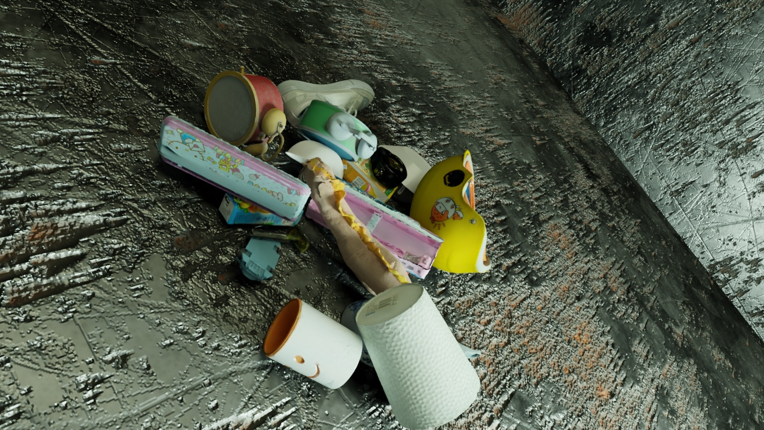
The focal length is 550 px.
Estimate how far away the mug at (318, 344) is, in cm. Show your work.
Edge pixels: (272, 321), (355, 370)
Actual span ≈ 12.7 cm
Span in the image = √((355 - 272)² + (370 - 321)²) = 96 px
Distance from the camera = focal length × actual span / span in the image = 550 × 12.7 / 96 = 72.8 cm
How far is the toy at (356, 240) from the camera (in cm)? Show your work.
Edge pixels: (305, 163), (396, 288)
Actual span ≈ 23.3 cm
Span in the image = √((396 - 305)² + (288 - 163)²) = 155 px
Distance from the camera = focal length × actual span / span in the image = 550 × 23.3 / 155 = 82.7 cm
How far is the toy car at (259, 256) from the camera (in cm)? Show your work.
Edge pixels: (258, 236), (258, 281)
Actual span ≈ 6.4 cm
Span in the image = 281 - 236 = 45 px
Distance from the camera = focal length × actual span / span in the image = 550 × 6.4 / 45 = 78.2 cm
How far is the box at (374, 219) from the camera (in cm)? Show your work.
Edge pixels: (310, 201), (431, 267)
Actual span ≈ 23.0 cm
Span in the image = √((431 - 310)² + (267 - 201)²) = 138 px
Distance from the camera = focal length × actual span / span in the image = 550 × 23.0 / 138 = 91.7 cm
